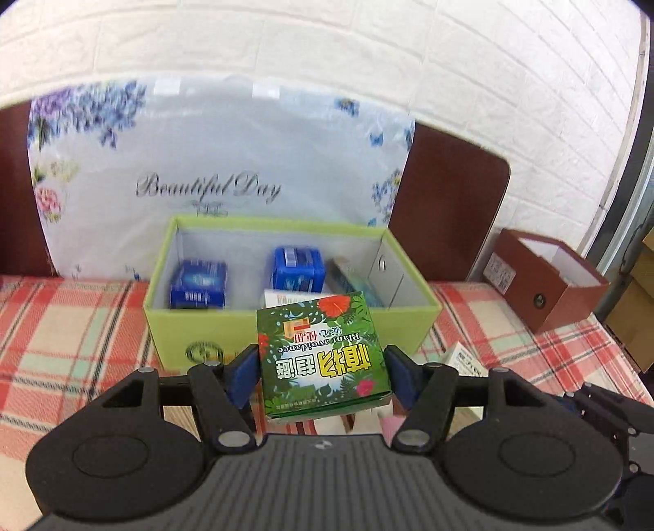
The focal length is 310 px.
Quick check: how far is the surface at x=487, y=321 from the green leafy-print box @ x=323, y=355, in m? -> 0.395 meters.
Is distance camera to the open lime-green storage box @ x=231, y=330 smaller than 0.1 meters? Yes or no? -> No.
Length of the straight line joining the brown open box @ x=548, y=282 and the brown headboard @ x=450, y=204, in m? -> 0.214 meters.
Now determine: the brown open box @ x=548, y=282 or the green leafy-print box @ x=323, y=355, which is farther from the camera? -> The brown open box.
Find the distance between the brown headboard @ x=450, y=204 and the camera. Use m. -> 0.418 meters.
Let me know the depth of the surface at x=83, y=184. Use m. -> 0.260 meters.
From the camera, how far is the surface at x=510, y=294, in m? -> 0.476 meters.
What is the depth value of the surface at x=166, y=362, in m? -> 0.248 meters.
